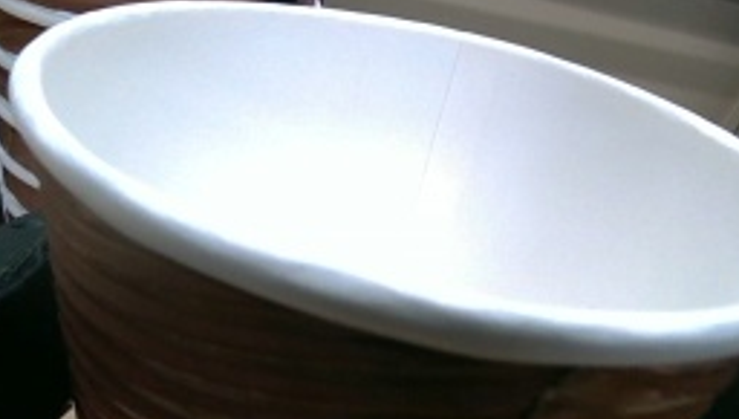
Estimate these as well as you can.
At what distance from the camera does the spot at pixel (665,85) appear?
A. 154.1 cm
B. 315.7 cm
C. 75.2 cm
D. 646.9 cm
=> A
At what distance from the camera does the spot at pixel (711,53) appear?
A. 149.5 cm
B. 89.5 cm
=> A
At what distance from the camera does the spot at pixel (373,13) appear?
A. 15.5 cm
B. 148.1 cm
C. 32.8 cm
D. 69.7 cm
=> B
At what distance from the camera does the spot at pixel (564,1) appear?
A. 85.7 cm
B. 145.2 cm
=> B
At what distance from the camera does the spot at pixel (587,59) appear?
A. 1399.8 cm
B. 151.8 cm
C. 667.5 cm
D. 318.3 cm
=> B
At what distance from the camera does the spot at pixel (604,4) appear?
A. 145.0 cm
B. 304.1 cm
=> A
